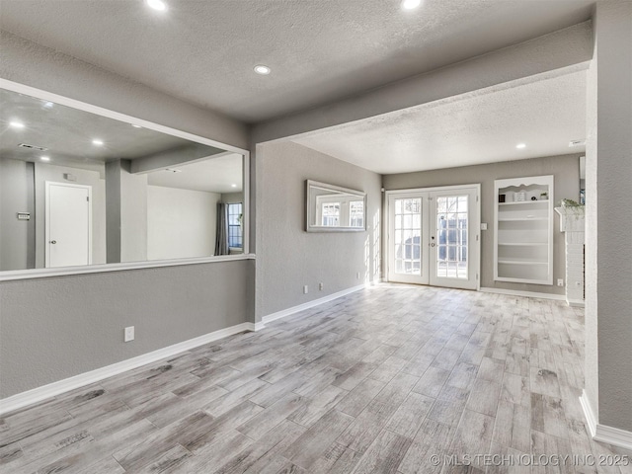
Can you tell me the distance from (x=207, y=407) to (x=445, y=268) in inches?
224

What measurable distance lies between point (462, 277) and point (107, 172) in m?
6.31

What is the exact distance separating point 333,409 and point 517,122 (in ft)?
12.8

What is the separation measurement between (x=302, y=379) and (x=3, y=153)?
2.74 meters

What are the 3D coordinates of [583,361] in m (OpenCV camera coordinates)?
(2.52, 1.18, 2.85)

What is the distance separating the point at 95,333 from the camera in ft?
8.20

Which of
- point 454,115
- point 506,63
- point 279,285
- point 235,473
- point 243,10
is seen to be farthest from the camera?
point 279,285

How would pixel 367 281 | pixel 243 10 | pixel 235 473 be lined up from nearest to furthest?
1. pixel 235 473
2. pixel 243 10
3. pixel 367 281

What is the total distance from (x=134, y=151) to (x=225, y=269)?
60.5 inches

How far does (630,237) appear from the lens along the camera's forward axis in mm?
1683

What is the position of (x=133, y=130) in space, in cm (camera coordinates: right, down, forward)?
(-165, -96, 274)

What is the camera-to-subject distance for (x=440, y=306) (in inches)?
193

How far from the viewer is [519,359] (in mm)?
2912

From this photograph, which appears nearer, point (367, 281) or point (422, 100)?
point (422, 100)

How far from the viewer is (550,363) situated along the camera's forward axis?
2.82m

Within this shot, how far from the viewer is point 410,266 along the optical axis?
22.9ft

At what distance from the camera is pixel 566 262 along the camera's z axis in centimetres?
510

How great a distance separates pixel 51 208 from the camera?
7.58 feet

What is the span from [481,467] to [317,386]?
1193 millimetres

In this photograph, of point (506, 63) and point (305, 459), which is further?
point (506, 63)

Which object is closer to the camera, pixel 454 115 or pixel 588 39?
pixel 588 39

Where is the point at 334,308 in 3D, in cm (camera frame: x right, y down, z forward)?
(29, 113, 479)

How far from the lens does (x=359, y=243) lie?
6.29 meters
